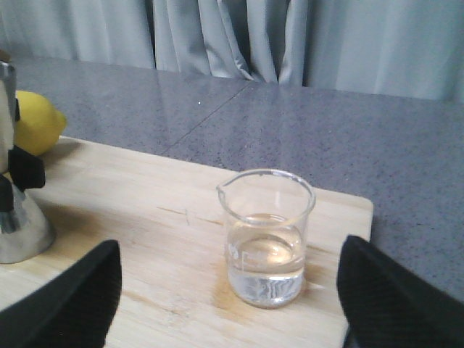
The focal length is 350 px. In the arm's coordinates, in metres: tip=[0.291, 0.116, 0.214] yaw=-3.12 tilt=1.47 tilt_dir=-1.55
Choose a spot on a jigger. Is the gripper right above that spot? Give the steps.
Jigger: pixel (26, 233)
Going straight down, the gripper lands: below the image
Error right in the image ≈ -0.132 m
Error up in the image ≈ 0.093 m
Image right, in the arm's axes = (cos(yaw), sin(yaw)) = (cos(-3.12), sin(-3.12)) = (-1.000, -0.022)
Image up, in the arm's axes = (-sin(yaw), cos(yaw)) = (0.022, -1.000)
Move = error right · image right + error up · image up = -0.132 · (-1.000, -0.022) + 0.093 · (0.022, -1.000) = (0.134, -0.090) m
Goal = tip + move = (0.291, 0.116) + (0.134, -0.090) = (0.425, 0.026) m
Distance to move = √(0.134² + (-0.090)²) = 0.161 m
Lined up (within 0.02 m)? 0.161 ≥ 0.02, so no
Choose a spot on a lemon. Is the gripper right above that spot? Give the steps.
Lemon: pixel (40, 125)
Going straight down, the gripper lands: below the image
Error right in the image ≈ -0.169 m
Error up in the image ≈ 0.212 m
Image right, in the arm's axes = (cos(yaw), sin(yaw)) = (cos(-3.12), sin(-3.12)) = (-1.000, -0.022)
Image up, in the arm's axes = (-sin(yaw), cos(yaw)) = (0.022, -1.000)
Move = error right · image right + error up · image up = -0.169 · (-1.000, -0.022) + 0.212 · (0.022, -1.000) = (0.174, -0.208) m
Goal = tip + move = (0.291, 0.116) + (0.174, -0.208) = (0.465, -0.092) m
Distance to move = √(0.174² + (-0.208)²) = 0.271 m
Lined up (within 0.02 m)? 0.271 ≥ 0.02, so no
